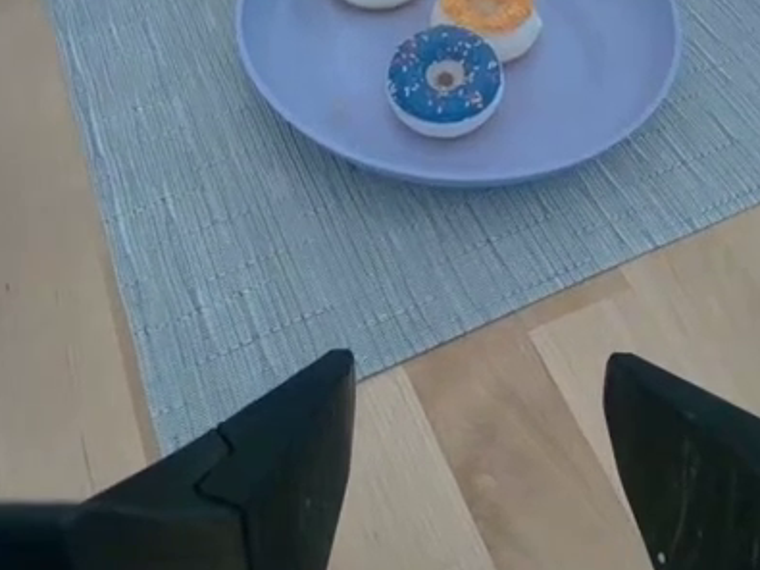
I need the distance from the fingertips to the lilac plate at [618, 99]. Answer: 21.1 centimetres
